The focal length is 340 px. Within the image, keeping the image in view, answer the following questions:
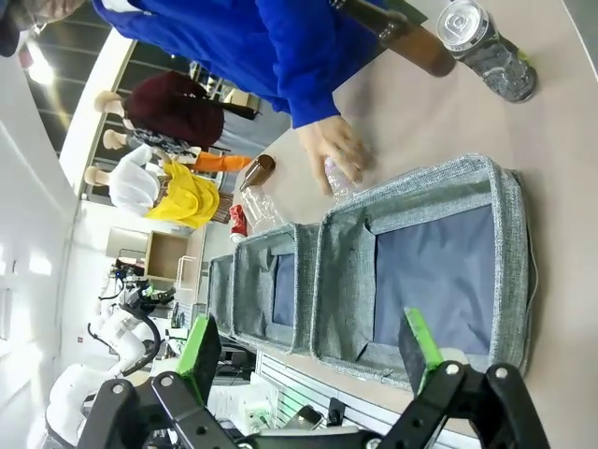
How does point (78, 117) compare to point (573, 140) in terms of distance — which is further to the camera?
point (78, 117)

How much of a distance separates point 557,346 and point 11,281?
12.976 ft

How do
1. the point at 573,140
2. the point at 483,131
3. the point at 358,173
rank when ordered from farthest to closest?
the point at 358,173
the point at 483,131
the point at 573,140

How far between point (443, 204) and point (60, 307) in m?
5.706

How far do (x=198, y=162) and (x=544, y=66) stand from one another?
3.152 metres

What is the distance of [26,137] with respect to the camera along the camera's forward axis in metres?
2.496

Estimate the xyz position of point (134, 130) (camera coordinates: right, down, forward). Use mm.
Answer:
(-1139, -687, 2069)

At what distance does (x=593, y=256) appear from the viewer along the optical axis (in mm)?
222

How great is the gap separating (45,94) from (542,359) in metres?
5.907

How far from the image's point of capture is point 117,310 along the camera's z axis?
1.009 m

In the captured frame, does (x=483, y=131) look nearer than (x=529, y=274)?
No

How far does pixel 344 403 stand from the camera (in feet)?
2.291

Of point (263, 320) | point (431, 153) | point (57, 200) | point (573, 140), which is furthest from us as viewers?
point (57, 200)

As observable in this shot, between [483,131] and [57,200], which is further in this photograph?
[57,200]

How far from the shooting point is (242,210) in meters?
1.106

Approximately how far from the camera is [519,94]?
296 millimetres

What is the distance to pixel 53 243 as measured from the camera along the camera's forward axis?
3.905 m

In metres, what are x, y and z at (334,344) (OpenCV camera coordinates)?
(0.048, 0.163, 0.466)

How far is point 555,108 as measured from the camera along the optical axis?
0.875ft

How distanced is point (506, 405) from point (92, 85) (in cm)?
594.9

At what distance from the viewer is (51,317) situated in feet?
12.825

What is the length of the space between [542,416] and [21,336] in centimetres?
433.0

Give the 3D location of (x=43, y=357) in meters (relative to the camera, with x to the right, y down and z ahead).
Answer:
(-3.483, 1.721, 3.432)
